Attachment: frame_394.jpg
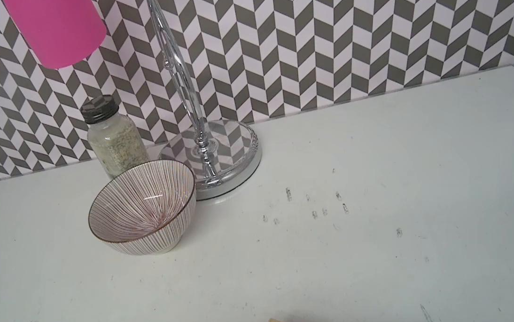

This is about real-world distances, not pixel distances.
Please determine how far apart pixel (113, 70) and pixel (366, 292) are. Roughly 43.0 centimetres.
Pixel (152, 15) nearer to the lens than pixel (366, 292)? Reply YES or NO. NO
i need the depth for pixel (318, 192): 35.6 centimetres or so.
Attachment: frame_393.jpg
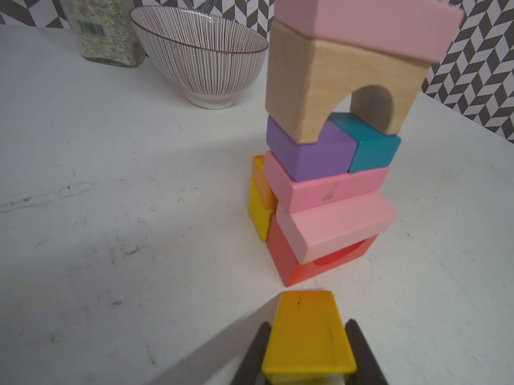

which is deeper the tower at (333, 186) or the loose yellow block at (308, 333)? Probably the tower.
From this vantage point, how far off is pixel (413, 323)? Maybe 10.5 centimetres.
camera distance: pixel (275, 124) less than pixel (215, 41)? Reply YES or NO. YES
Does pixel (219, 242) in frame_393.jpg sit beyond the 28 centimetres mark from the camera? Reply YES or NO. NO
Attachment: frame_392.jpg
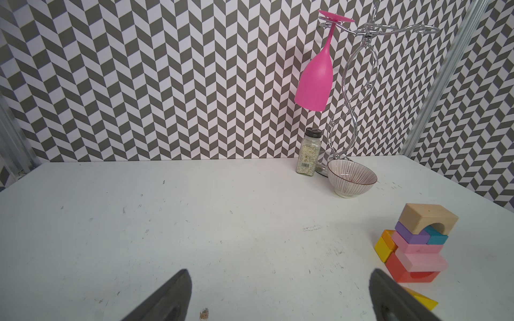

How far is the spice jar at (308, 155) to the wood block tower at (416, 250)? Looks like 28.7 centimetres.
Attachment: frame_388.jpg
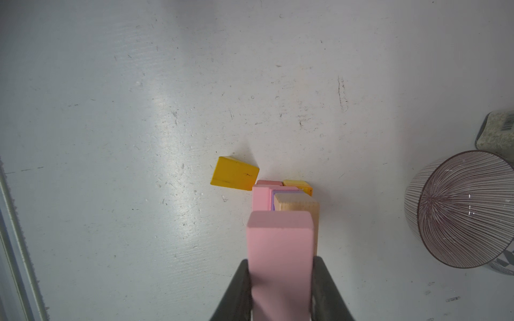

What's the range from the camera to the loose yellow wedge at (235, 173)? Roughly 20.2 centimetres.
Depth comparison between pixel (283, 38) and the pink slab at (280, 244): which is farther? It would be pixel (283, 38).
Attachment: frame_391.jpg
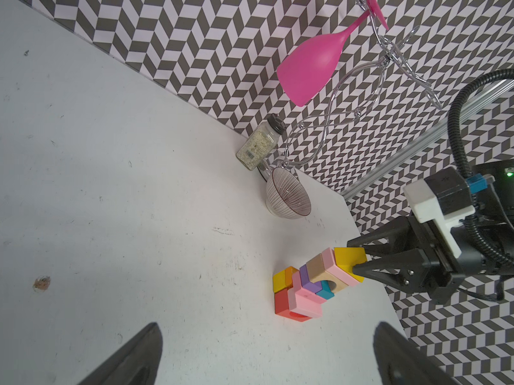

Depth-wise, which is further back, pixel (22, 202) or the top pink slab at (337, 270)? It would be the top pink slab at (337, 270).
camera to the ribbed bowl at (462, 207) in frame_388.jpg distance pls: 21.0 centimetres.
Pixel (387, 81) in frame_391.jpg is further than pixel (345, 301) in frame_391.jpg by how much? by 12.5 centimetres
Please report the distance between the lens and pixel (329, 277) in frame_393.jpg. I'd say 12.4 centimetres.
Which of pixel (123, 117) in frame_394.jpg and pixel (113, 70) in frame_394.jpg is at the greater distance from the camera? Probably pixel (113, 70) in frame_394.jpg.
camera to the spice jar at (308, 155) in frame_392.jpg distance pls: 47.3 centimetres or so.
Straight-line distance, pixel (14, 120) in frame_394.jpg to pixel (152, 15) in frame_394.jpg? I'd say 33.2 centimetres.
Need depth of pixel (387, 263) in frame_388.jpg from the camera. Somewhere near 24.0 centimetres.
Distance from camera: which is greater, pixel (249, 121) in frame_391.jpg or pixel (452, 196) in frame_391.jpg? I think pixel (249, 121) in frame_391.jpg.
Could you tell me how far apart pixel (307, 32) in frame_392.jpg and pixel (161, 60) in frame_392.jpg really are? Looks like 36.1 centimetres.
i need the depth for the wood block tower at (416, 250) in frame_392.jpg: I'd estimate 25.9 centimetres.
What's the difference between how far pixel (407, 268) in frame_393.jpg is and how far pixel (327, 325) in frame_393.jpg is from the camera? 5.7 centimetres farther.
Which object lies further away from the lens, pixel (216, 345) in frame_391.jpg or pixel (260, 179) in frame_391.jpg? It would be pixel (260, 179) in frame_391.jpg.
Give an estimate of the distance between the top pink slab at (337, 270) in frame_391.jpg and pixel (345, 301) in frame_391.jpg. It comes to 24.1 centimetres.
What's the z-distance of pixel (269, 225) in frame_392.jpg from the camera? About 33.0 centimetres from the camera.
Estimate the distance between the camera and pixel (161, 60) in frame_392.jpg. The depth is 39.7 centimetres.
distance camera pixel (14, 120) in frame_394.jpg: The camera is 48.0 centimetres from pixel (14, 120) in frame_394.jpg.
